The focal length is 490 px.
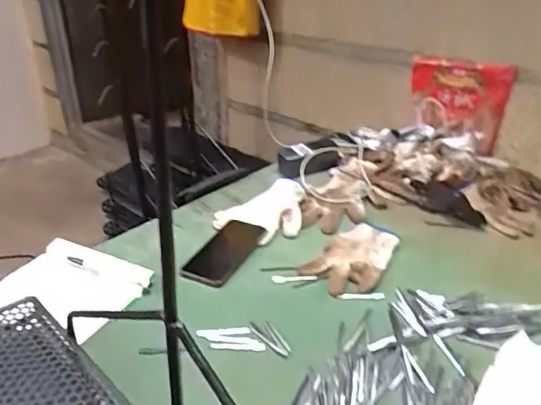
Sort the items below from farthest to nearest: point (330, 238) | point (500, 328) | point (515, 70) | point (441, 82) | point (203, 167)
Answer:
point (203, 167) > point (441, 82) > point (515, 70) > point (330, 238) > point (500, 328)

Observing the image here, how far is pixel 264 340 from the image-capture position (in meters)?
0.636

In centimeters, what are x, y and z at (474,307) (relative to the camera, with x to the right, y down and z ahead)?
(27.9, 14.4, 66.3)

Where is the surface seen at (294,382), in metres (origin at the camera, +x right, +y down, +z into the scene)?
(0.028, 0.213, 0.571)

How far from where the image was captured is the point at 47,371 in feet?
1.673

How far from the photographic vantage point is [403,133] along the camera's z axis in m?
1.054

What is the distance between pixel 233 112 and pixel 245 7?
41.3cm

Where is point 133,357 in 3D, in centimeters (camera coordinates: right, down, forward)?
(-17.3, 19.6, 61.2)

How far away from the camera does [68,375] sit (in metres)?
0.504

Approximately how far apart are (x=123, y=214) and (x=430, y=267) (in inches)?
44.32

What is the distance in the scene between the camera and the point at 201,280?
0.738 meters

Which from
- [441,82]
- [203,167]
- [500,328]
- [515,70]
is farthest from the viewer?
[203,167]

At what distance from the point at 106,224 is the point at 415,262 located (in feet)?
4.436

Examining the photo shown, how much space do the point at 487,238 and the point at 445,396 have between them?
361 millimetres

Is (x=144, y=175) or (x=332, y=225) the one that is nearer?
(x=332, y=225)

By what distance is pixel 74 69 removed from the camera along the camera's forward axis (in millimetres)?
2453

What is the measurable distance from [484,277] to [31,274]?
719mm

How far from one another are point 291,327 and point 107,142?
1.947 m

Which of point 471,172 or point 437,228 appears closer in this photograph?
point 437,228

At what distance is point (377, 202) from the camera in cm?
95.3

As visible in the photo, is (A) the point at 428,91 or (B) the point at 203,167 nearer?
(A) the point at 428,91

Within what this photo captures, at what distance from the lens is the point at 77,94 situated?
2.536m

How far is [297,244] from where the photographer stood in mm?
834
